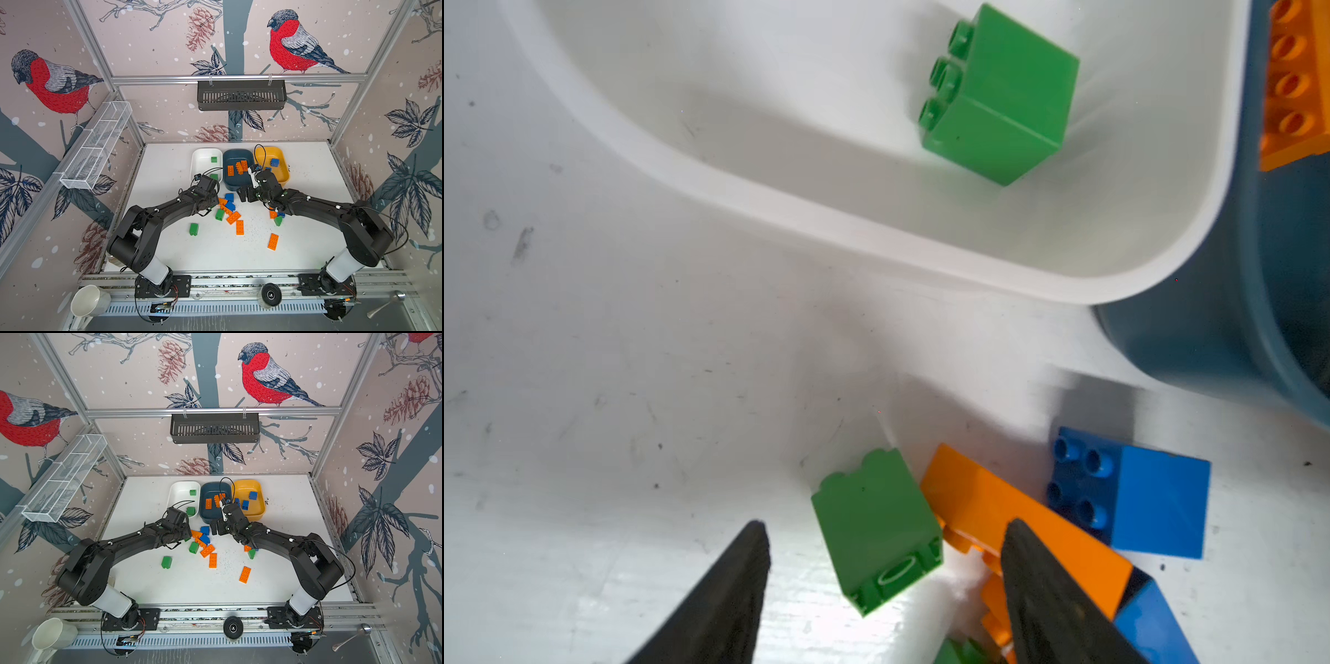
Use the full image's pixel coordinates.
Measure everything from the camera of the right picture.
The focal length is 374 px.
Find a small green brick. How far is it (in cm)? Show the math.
Location: (874, 531)
Opposite edges: (829, 555), (926, 500)
Size in the image = sqrt((926 - 829)**2 + (555 - 500)**2) = 112 px
Real size ~ 3.2 cm
Distance = focal length * real size / size in the image = 374 * 3.2 / 112 = 10.7 cm
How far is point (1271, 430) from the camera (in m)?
0.181
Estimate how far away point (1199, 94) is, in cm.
10.2
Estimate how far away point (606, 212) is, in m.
0.120
